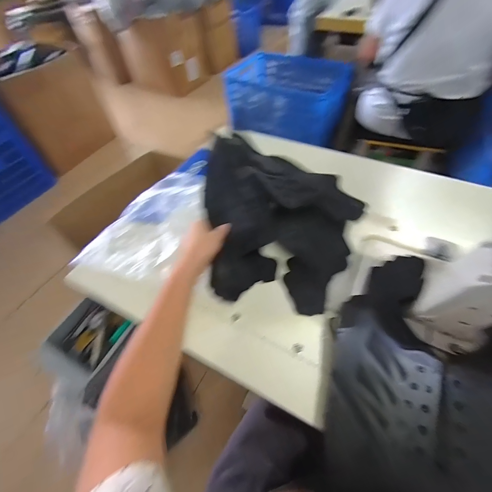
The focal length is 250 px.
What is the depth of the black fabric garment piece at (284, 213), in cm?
44.9
